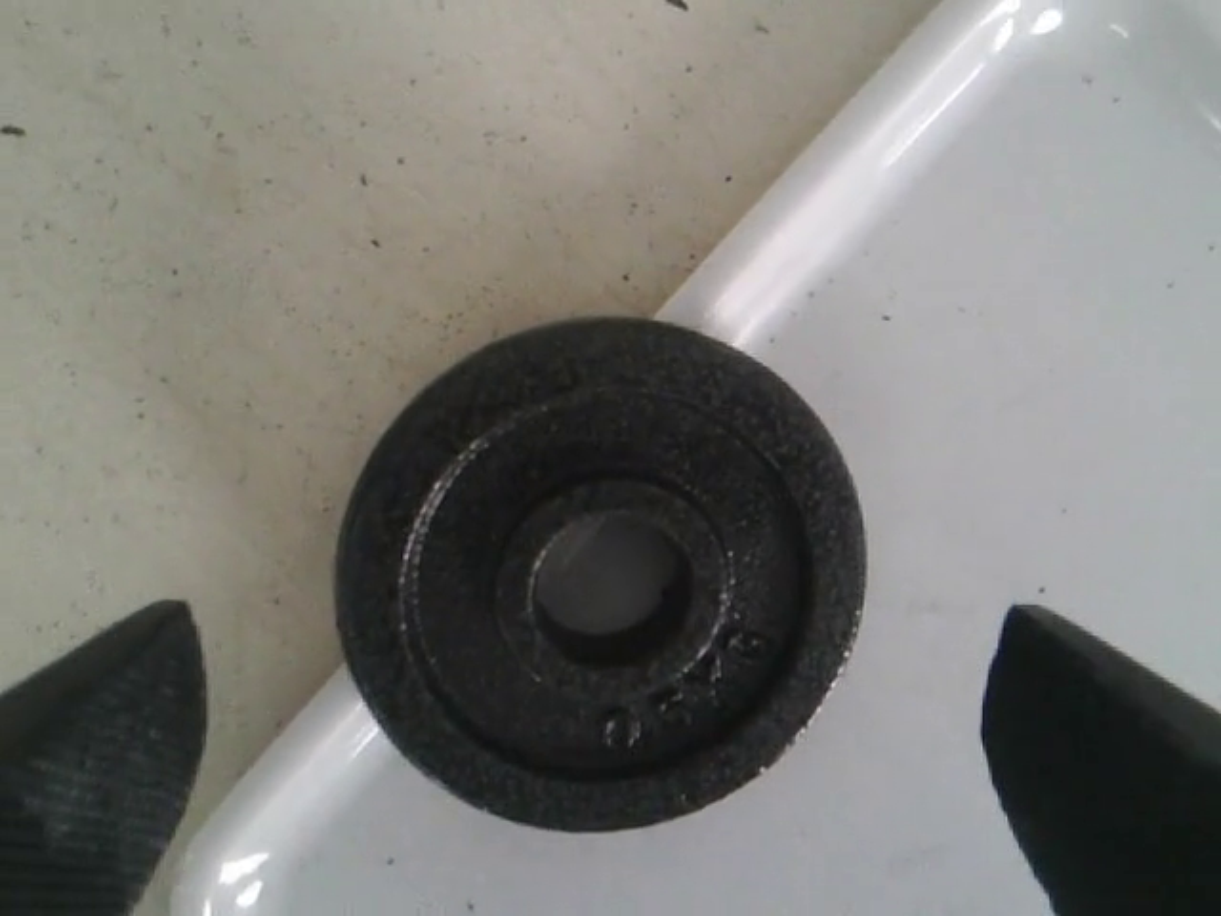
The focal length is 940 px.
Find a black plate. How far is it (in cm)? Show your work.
Position in the image: (601, 575)
Edge pixels: (338, 574), (863, 574)
Size in pixels = 863 - 338 = 525 px
True size ≈ 8.8 cm
Depth = focal length × true size / size in pixels = 940 × 8.8 / 525 = 15.8 cm
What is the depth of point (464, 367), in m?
0.151
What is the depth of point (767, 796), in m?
0.186
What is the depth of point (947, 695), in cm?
18.6
